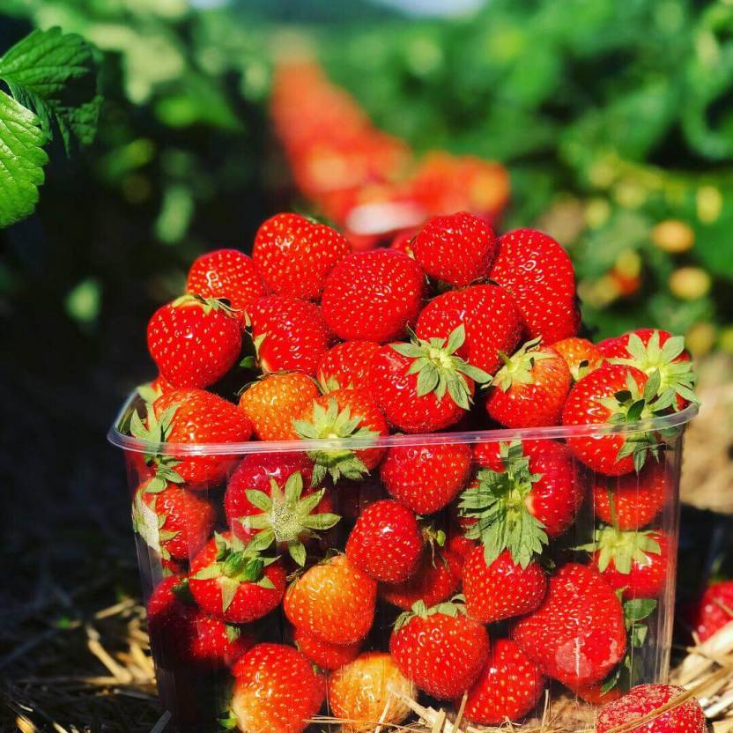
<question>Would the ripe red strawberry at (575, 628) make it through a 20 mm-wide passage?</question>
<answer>no</answer>
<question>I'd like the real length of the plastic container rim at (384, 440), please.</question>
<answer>179 mm</answer>
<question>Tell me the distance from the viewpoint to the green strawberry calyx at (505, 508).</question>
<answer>418 mm</answer>
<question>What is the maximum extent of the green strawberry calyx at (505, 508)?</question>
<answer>38 mm</answer>
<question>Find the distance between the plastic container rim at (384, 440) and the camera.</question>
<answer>411 mm</answer>
